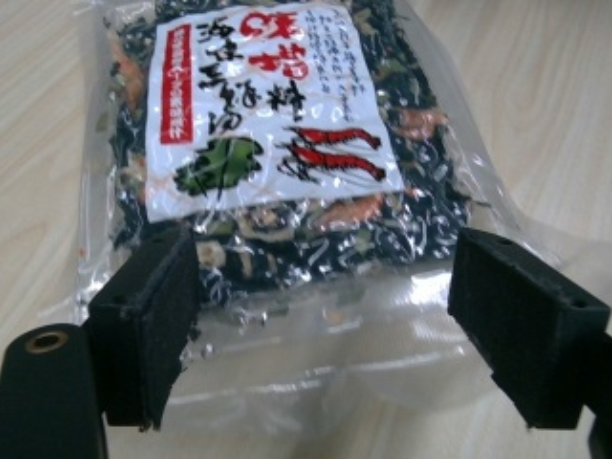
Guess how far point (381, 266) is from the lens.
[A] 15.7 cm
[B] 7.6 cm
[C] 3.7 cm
A
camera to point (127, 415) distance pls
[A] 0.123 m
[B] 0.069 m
B
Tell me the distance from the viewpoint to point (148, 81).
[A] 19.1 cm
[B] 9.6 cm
A
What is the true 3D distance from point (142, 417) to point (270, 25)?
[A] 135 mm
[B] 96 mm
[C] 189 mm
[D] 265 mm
C
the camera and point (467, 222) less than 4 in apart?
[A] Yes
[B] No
B
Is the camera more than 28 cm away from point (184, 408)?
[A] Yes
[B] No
B
